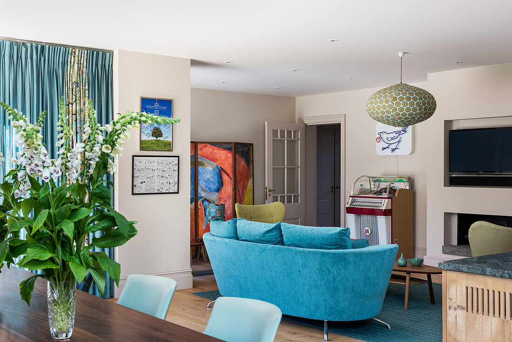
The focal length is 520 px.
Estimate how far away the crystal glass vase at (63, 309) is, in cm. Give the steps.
Opposite edges: (61, 281), (61, 339)
Actual size: about 19.1 cm
Apparent size = 339 - 281 = 58 px
Depth = focal length * actual size / apparent size = 520 * 19.1 / 58 = 171.2 cm
